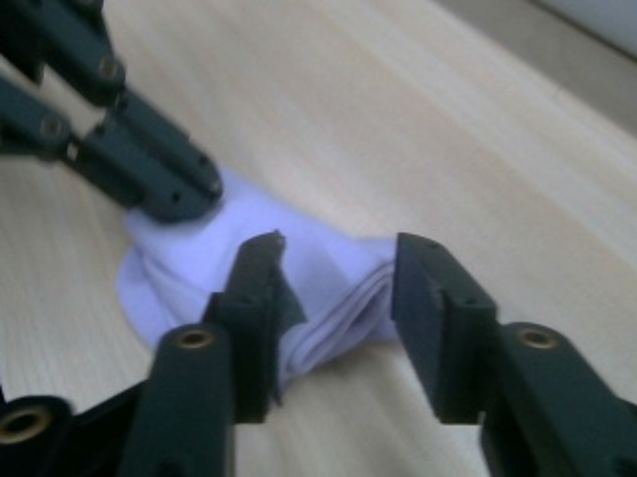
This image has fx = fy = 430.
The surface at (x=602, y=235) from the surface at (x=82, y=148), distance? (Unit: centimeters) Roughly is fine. roughly 16 cm
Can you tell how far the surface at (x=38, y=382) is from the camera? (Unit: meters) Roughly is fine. roughly 0.14 m
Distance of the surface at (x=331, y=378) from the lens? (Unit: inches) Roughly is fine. roughly 5 in
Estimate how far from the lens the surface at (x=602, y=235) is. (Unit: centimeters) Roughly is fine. roughly 15 cm
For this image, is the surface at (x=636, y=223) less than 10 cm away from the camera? nope
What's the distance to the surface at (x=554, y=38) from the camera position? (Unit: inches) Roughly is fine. roughly 8 in
